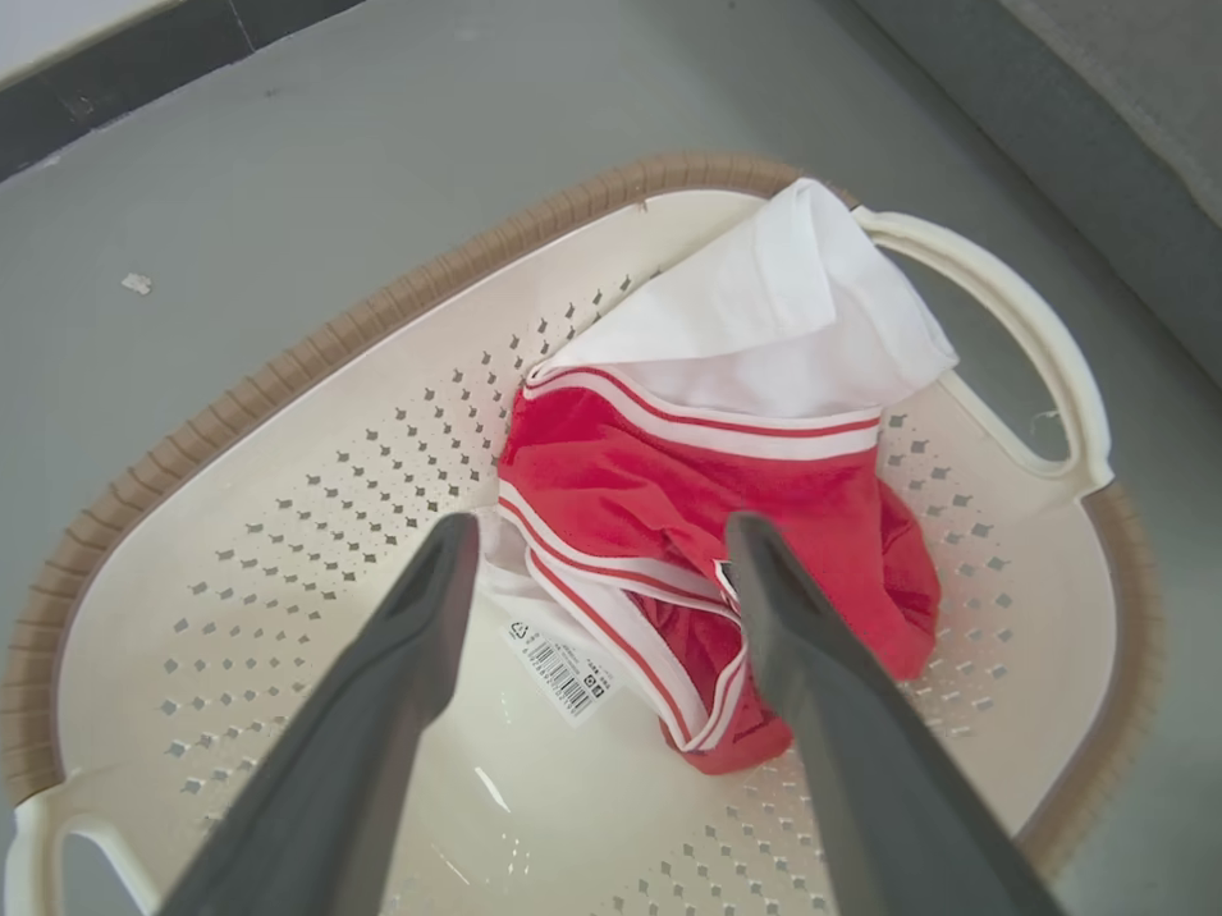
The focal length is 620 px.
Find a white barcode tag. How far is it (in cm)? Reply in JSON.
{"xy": [575, 682], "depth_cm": 27.9}
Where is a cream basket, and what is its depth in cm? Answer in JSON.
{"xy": [216, 573], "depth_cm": 19.9}
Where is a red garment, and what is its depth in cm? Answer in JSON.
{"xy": [632, 471], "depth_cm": 24.3}
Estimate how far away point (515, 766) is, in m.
0.272
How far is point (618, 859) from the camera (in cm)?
26.3
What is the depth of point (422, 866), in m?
0.243
